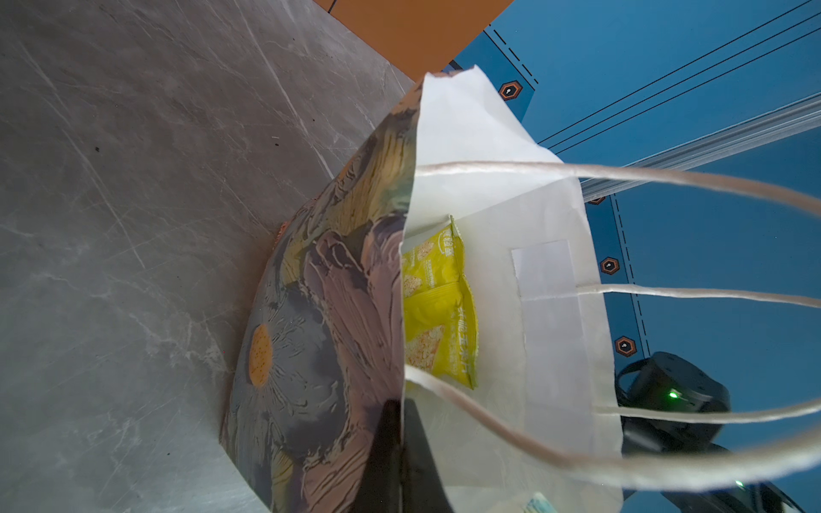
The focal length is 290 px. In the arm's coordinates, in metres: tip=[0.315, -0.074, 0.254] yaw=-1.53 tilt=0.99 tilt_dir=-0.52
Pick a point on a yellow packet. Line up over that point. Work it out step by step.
Yellow packet: pixel (451, 346)
Spot straight below the gripper: (234, 377)
Gap right in the picture ≈ 0.126 m
Gap up in the picture ≈ 0.025 m
Picture right, in the arm's axes = (cos(yaw), sin(yaw)) = (cos(-1.53), sin(-1.53)) = (0.041, -0.999)
Picture up, in the arm's axes = (-sin(yaw), cos(yaw)) = (0.999, 0.041)
Move = gap right × picture right + gap up × picture up = 0.126 × (0.041, -0.999) + 0.025 × (0.999, 0.041) = (0.030, -0.125) m
Target = tip + move = (0.315, -0.074) + (0.030, -0.125) = (0.345, -0.199) m
Length of the move = √(0.030² + (-0.125)²) = 0.129 m
Lined up before the move (within 0.02 m)? 0.129 ≥ 0.02, so no
